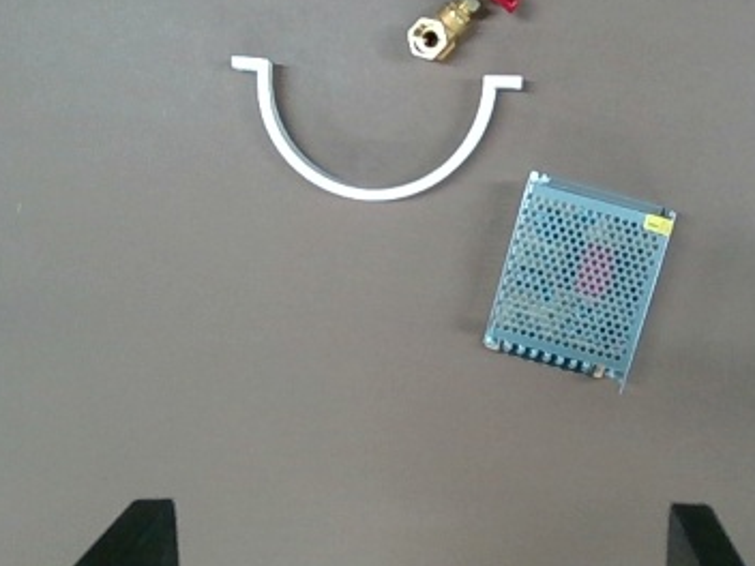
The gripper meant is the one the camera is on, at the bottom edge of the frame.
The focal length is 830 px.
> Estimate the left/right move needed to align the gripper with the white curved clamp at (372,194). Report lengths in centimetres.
That's 6.1 centimetres left.
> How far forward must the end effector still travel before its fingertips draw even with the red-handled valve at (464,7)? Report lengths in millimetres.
401 millimetres in the pointing direction.
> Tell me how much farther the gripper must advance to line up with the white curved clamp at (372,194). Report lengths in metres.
The white curved clamp at (372,194): 0.413 metres.
